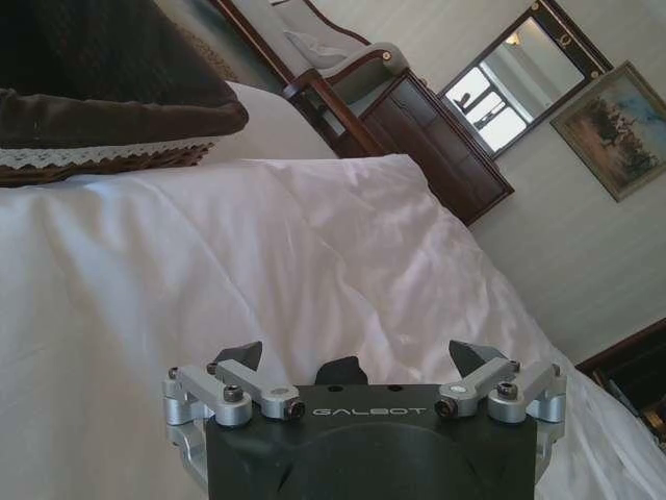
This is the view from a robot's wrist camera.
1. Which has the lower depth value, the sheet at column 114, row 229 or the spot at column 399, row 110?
the sheet at column 114, row 229
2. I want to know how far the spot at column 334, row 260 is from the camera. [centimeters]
49.0 cm
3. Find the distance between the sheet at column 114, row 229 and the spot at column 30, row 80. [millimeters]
404 mm
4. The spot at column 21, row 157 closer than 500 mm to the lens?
yes
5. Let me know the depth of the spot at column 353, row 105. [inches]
133.7 in
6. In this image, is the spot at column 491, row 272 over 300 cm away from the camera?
no
